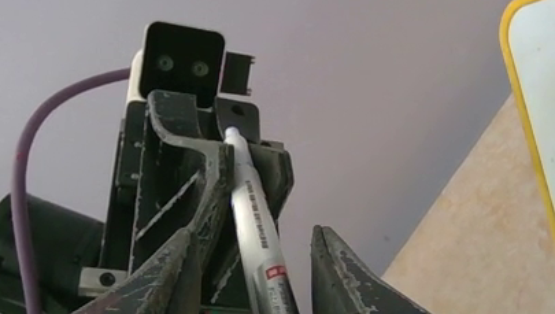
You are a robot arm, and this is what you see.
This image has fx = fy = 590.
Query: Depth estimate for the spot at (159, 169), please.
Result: Roughly 24.8 cm.
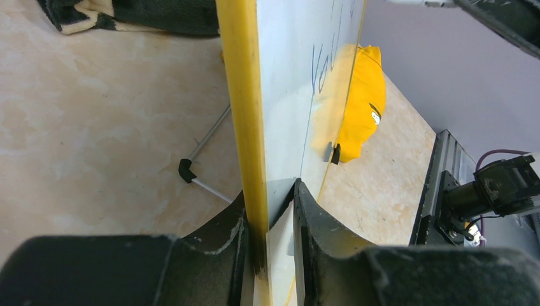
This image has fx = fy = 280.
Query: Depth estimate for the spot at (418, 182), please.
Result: Roughly 54.4 cm.
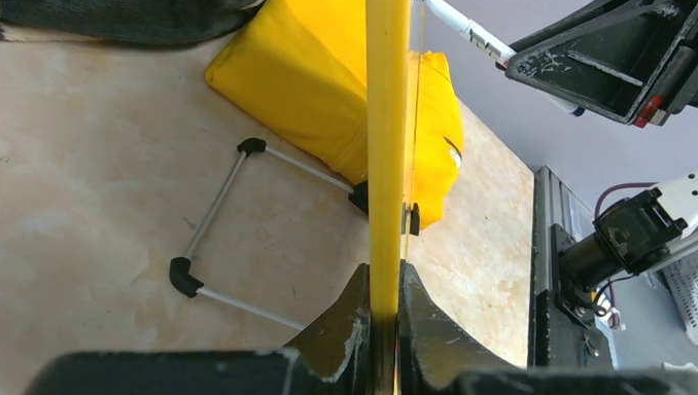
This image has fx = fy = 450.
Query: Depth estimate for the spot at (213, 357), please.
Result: Roughly 3.4 cm.
